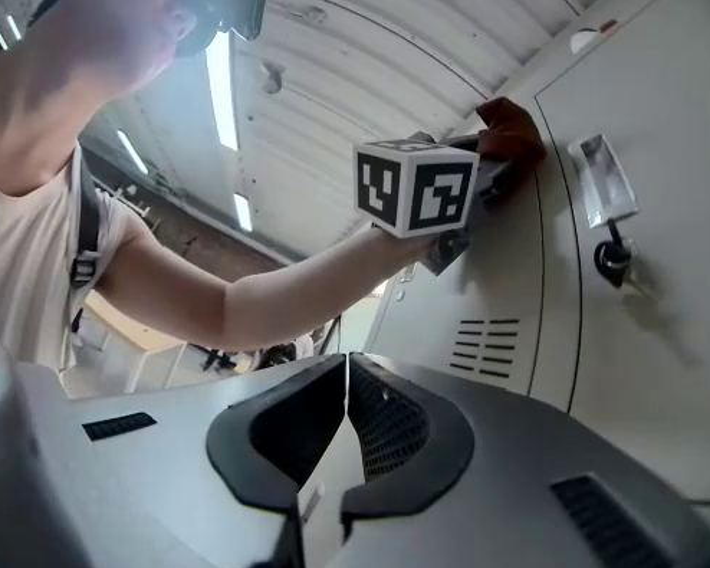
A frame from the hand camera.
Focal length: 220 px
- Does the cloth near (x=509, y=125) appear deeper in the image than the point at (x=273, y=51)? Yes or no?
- no
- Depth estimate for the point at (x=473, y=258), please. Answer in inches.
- 9.4 inches
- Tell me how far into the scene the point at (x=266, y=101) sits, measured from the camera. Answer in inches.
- 52.9 inches
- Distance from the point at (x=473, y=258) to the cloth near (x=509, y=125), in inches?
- 5.8 inches
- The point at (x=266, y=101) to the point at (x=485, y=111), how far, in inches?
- 78.4 inches
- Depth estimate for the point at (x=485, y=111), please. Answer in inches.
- 6.6 inches
